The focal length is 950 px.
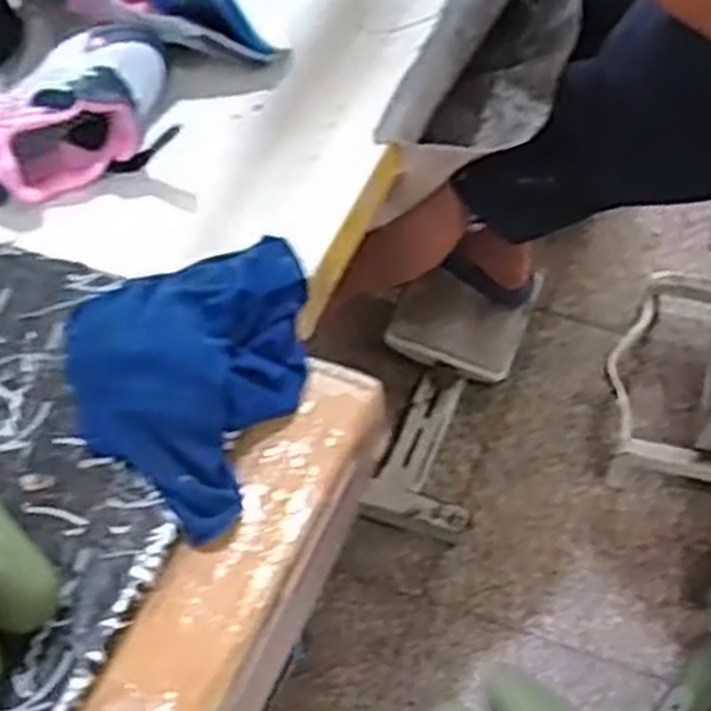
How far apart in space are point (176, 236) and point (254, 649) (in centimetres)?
38.0

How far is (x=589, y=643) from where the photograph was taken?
1.343m

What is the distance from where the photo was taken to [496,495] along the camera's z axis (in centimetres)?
152.1

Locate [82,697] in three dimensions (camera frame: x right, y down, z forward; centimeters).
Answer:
(-17.4, 22.1, 60.6)

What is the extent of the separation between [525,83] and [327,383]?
512 mm

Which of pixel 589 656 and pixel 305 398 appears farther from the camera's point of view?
pixel 589 656

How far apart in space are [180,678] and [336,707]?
0.761 metres

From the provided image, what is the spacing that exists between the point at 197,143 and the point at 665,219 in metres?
1.278

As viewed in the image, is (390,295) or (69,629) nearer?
(69,629)

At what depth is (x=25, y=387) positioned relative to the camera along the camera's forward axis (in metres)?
0.767

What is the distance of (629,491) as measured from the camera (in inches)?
58.01

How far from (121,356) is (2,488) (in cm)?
12.6

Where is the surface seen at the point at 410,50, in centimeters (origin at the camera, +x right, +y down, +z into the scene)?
(6.0, -28.5, 99.2)

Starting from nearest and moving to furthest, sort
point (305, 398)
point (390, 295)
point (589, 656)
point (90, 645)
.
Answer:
point (90, 645) → point (305, 398) → point (589, 656) → point (390, 295)

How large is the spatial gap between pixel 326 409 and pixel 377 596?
2.448 feet

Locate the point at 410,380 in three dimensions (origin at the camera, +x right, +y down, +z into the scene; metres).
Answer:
(0.099, 0.049, 1.636)

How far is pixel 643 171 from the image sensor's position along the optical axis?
1.147 metres

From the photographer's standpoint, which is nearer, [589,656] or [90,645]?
[90,645]

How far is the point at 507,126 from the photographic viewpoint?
3.561 feet

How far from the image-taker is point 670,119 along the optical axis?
1103 millimetres

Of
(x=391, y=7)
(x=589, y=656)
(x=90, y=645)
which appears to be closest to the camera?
(x=90, y=645)

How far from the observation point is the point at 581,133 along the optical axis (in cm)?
114.7

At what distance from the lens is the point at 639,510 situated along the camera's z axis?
1.462 metres
